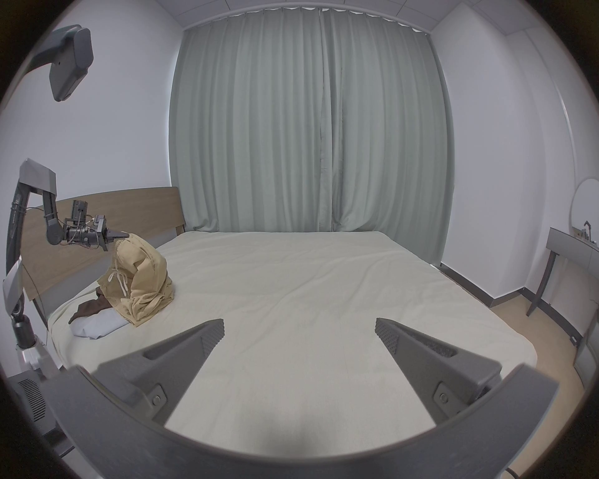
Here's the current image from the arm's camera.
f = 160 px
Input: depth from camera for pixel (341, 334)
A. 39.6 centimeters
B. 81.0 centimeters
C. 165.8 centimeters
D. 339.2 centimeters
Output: A. 39.6 centimeters
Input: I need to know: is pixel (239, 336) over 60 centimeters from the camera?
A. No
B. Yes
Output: A. No
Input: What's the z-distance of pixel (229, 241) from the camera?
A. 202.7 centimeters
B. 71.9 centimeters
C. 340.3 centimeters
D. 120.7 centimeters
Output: D. 120.7 centimeters
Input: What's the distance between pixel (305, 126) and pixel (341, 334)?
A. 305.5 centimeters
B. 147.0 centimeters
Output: B. 147.0 centimeters
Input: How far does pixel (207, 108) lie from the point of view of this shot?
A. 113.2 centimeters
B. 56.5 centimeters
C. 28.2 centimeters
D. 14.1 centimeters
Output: A. 113.2 centimeters
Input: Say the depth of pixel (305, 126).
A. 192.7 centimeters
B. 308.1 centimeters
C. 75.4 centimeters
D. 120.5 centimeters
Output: D. 120.5 centimeters
